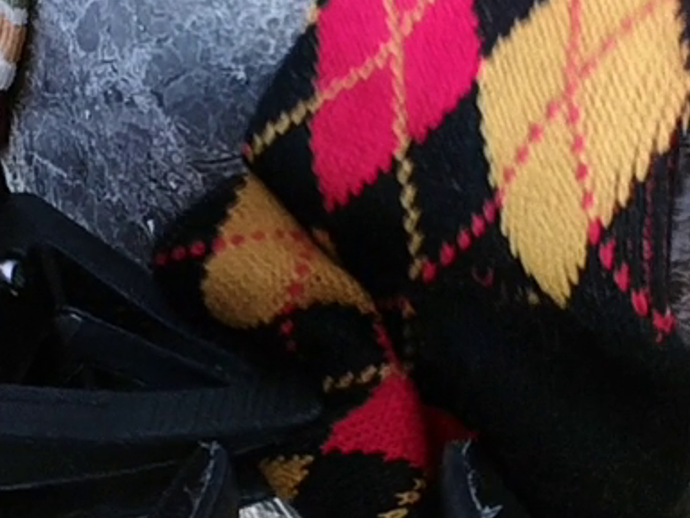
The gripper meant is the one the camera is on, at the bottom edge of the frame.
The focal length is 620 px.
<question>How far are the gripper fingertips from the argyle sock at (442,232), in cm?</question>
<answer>4.8 centimetres</answer>
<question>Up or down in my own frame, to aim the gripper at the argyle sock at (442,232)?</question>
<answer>up</answer>
